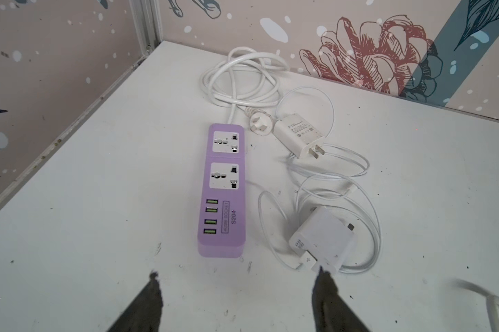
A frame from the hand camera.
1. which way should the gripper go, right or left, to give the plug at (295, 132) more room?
Left
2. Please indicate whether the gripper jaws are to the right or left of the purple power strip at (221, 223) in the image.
Right
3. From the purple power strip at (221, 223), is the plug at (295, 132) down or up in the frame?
Up
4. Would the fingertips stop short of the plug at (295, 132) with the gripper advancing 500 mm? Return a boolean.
False
